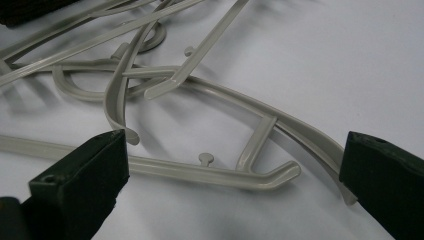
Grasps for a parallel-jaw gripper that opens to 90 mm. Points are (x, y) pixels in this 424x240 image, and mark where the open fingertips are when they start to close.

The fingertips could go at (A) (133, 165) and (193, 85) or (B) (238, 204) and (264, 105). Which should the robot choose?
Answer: B

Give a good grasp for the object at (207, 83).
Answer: [[242, 133], [368, 194]]

